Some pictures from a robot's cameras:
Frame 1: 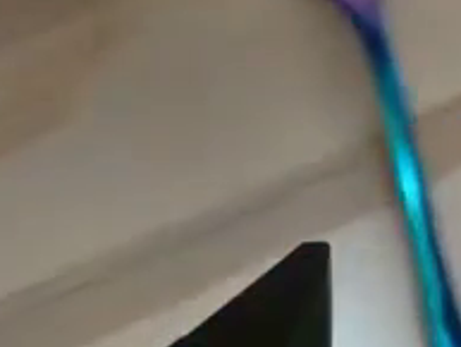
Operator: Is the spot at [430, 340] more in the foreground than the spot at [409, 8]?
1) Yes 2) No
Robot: 2
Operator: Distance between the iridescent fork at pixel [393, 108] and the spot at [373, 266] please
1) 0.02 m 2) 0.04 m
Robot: 2
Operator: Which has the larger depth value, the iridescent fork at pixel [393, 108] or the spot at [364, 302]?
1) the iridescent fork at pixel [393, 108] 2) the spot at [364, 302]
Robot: 2
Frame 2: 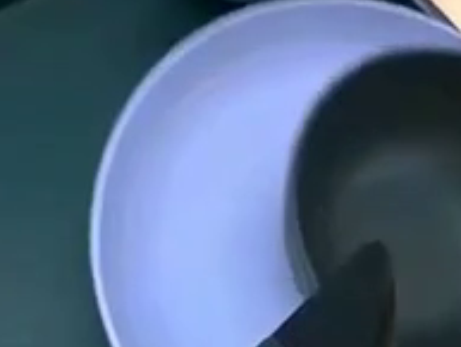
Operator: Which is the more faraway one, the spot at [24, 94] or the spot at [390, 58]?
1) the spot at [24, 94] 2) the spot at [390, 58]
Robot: 1
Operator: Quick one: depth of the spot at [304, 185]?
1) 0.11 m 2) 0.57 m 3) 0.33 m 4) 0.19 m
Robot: 3
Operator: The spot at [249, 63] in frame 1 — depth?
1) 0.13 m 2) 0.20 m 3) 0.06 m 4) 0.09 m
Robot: 1
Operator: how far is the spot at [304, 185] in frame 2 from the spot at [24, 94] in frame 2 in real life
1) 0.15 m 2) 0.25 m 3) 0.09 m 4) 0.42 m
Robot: 1
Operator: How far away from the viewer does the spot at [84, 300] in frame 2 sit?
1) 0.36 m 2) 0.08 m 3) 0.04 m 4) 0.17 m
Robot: 1
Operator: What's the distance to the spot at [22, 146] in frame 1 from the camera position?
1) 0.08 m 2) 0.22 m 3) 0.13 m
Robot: 3
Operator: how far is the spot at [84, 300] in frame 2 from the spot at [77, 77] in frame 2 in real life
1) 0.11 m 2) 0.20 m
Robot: 1
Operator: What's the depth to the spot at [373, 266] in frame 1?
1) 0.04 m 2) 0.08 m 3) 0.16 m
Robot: 3
